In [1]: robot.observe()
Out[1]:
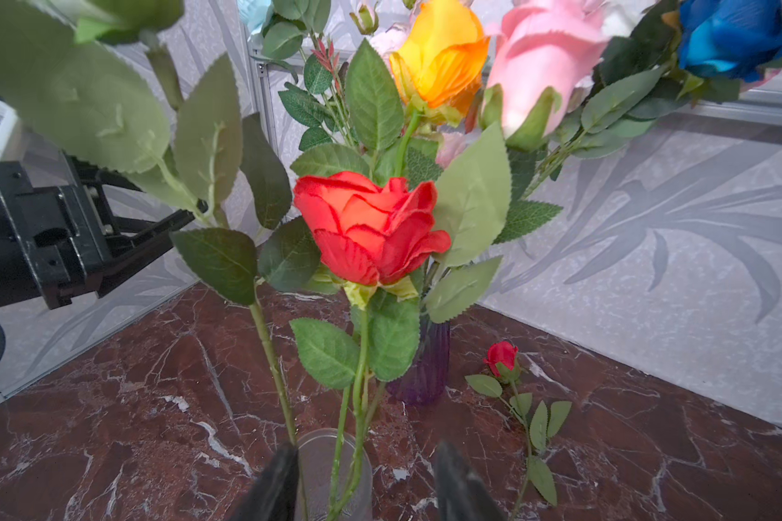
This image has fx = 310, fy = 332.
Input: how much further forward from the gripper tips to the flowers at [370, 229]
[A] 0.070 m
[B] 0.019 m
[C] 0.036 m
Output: [A]
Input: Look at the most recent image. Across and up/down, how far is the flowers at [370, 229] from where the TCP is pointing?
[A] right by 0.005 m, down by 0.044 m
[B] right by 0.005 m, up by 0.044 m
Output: [B]
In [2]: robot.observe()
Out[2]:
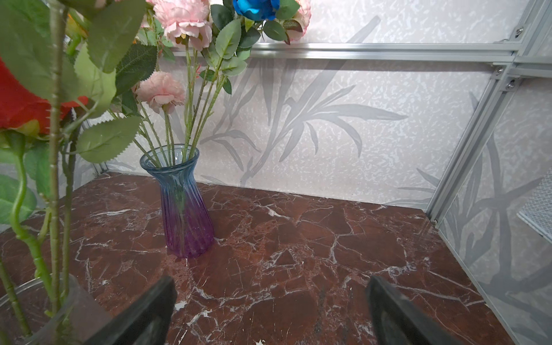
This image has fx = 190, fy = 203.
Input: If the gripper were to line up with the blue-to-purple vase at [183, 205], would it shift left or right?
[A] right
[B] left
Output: [B]
